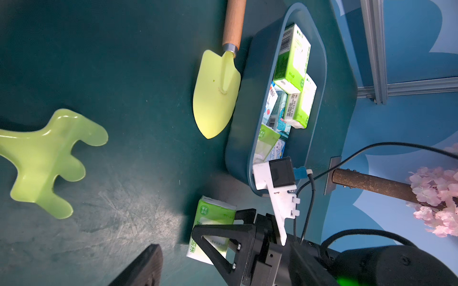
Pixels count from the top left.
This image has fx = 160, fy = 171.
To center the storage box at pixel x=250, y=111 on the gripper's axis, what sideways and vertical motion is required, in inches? The in-plane displacement from the gripper axis to the storage box at pixel x=250, y=111 amounts to 1.3 inches to the right and 1.5 inches up.
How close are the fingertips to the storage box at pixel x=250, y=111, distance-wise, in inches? Around 6.3 inches to the storage box at pixel x=250, y=111.
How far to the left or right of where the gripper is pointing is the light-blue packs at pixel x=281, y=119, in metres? That's 0.101 metres to the right.
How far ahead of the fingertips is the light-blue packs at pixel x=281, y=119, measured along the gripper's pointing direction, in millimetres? About 222 millimetres, forward only.
